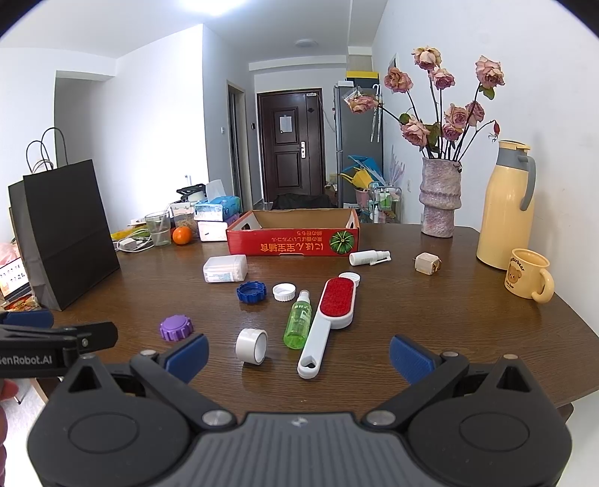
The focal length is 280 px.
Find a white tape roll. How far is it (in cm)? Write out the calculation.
Position in the image: (252, 345)
Edges: (249, 364), (253, 328)
Apparent span = sqrt((253 - 249)^2 + (364 - 328)^2) = 36 px
Physical span ≈ 4.6 cm
Distance from the camera = focal length * physical span / apparent span = 280 * 4.6 / 36 = 35.8 cm
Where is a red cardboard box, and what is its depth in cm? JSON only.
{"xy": [294, 242], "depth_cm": 67.1}
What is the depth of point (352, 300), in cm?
43.7
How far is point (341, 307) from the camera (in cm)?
41.6
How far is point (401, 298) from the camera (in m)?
0.482
